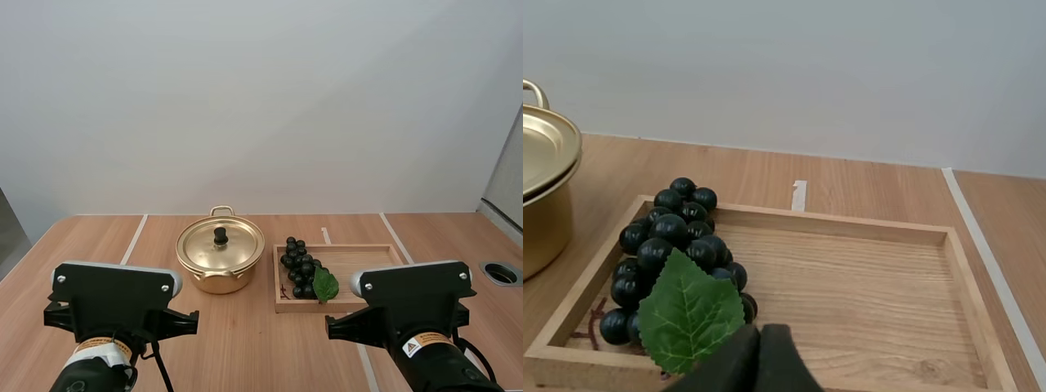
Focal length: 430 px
Query: which of the spot at x=708, y=181 and the green leaf at x=686, y=309 does the camera see from farther away
Result: spot at x=708, y=181
Query: Range to the spot at x=833, y=166 (m)? Just the number.
Result: 0.470
Query: The spot at x=892, y=367 and the spot at x=938, y=241: how much farther off is the second one (m)? Just the number.
Result: 0.098
Query: Compared to the spot at x=1013, y=270, how much farther from the lens is the spot at x=934, y=86 (m)? Just the number.
Result: 0.101
Query: Depth reading at the grapes at x=668, y=249 (m)? Just the number.
Result: 0.239
Query: Compute the norm of the vector from the spot at x=938, y=241 to the green leaf at x=686, y=309. I need it in m. Just the number.
Result: 0.215
Query: Tell me the distance between the camera and the spot at x=675, y=58. I need it in m. Just the number.
Result: 0.449
Query: How far does the grapes at x=668, y=249 sit from the spot at x=708, y=181 (m)? Just the number.
Result: 0.196
